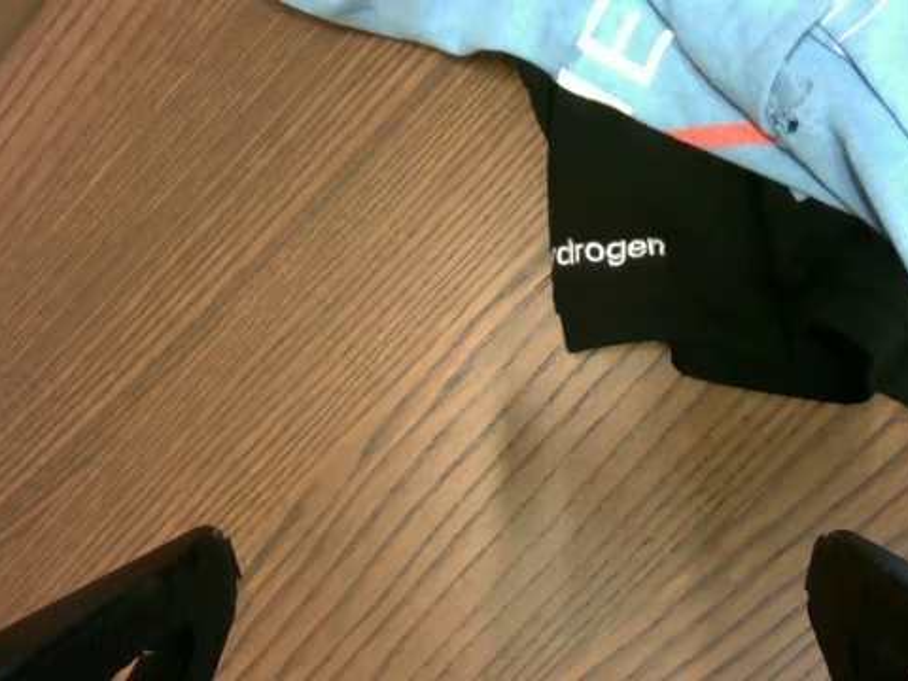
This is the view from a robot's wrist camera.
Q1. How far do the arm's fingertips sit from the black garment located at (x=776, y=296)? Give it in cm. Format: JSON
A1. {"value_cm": 15.3}

